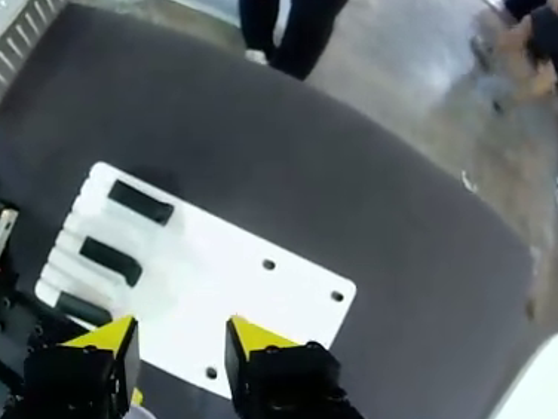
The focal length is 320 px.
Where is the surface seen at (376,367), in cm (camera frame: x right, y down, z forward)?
(12.1, 17.5, 31.6)

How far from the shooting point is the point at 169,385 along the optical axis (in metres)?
0.265

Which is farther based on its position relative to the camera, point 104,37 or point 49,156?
point 104,37

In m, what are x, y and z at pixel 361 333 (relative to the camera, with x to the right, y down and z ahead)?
(0.096, 0.131, 0.316)

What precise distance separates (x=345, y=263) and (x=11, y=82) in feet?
1.469

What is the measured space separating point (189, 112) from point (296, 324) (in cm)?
24.0

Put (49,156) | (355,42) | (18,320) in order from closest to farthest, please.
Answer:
1. (18,320)
2. (49,156)
3. (355,42)

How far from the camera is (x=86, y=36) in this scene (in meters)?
0.289

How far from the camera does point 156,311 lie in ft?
0.880

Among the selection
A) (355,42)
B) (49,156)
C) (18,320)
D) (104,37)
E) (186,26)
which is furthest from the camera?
(355,42)

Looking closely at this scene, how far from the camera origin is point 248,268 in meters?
0.292

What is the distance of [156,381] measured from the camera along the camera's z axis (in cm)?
26.3

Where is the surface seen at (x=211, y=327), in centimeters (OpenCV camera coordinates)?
(-5.9, 11.2, 27.7)

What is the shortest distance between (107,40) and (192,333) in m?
0.344

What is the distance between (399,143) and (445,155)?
3.610ft

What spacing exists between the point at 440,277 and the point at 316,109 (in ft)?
0.813

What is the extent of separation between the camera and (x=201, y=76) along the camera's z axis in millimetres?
314

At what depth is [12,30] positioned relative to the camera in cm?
21.1

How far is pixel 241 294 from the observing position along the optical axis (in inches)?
11.32

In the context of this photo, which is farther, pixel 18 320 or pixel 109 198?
pixel 109 198

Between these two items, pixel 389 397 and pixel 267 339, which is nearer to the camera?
pixel 267 339

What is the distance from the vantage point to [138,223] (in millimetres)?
274

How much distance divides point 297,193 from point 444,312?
0.244 m
